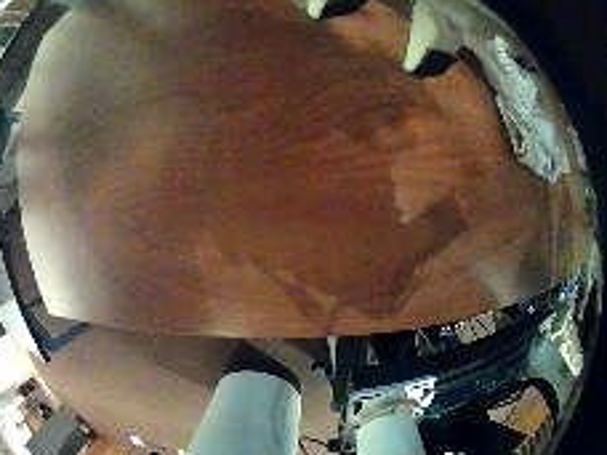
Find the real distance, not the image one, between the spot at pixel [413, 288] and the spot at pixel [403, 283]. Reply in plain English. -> Somewhere around 1.1 cm.
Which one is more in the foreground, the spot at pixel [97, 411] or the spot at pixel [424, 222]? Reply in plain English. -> The closer one is the spot at pixel [424, 222].
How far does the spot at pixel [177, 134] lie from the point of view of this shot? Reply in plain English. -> Depth: 12.1 cm.
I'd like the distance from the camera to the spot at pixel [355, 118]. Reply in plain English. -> I'd say 12.7 cm.
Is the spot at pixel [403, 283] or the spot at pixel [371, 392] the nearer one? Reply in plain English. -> The spot at pixel [403, 283] is closer to the camera.
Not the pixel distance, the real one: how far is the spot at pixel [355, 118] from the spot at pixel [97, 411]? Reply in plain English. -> Around 410.9 cm, point to point.
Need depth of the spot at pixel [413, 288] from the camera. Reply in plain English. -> It's about 14.2 cm away.
